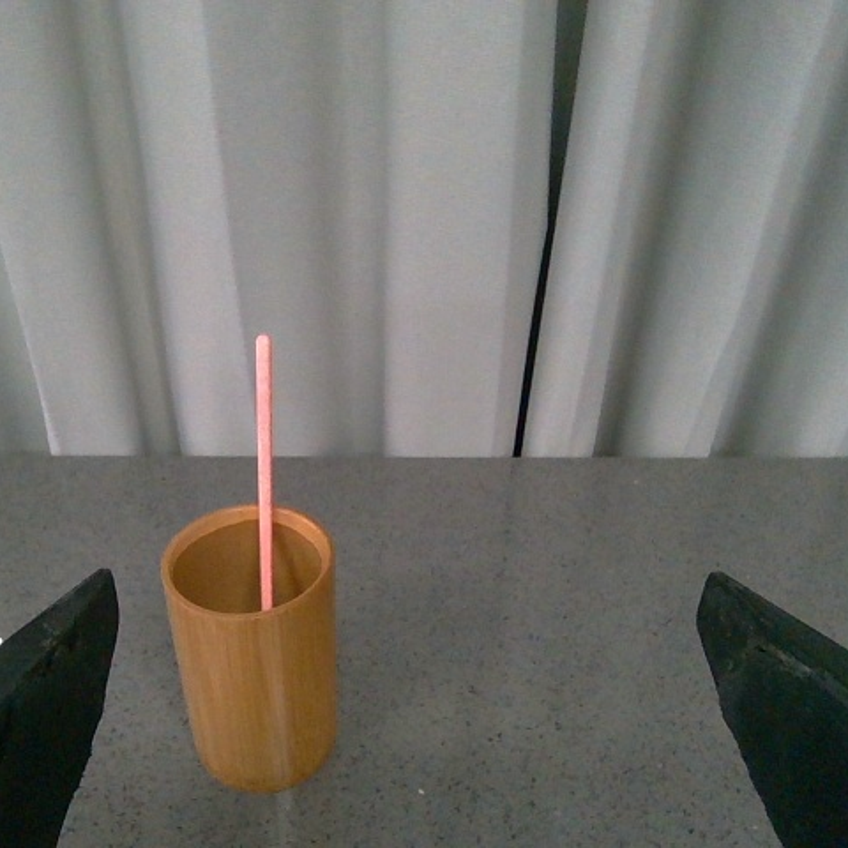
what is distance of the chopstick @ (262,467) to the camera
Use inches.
approx. 14.0 in

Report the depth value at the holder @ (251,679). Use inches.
approx. 12.4 in

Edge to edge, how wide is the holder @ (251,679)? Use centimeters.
approx. 7.5 cm

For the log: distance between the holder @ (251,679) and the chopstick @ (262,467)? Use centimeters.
approx. 10.2 cm

